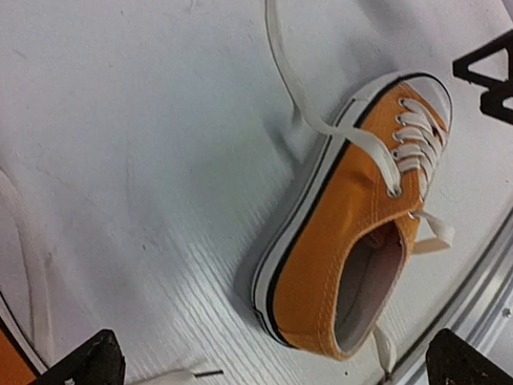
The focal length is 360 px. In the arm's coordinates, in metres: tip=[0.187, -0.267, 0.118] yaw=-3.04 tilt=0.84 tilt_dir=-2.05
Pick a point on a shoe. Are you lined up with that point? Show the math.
Shoe: pixel (330, 266)
Going straight down, the gripper lands at: (175, 299)
Error right in the picture ≈ 0.067 m
Error up in the picture ≈ 0.021 m
Picture right, in the arm's axes = (cos(yaw), sin(yaw)) = (cos(-3.04), sin(-3.04)) = (-0.995, -0.101)
Picture up, in the arm's axes = (-sin(yaw), cos(yaw)) = (0.101, -0.995)
Move = error right · picture right + error up · picture up = 0.067 · (-0.995, -0.101) + 0.021 · (0.101, -0.995) = (-0.065, -0.028) m
Target = tip + move = (0.187, -0.267) + (-0.065, -0.028) = (0.122, -0.295) m
Length of the move = √((-0.065)² + (-0.028)²) = 0.071 m
Lined up (within 0.02 m)? 0.071 ≥ 0.02, so no
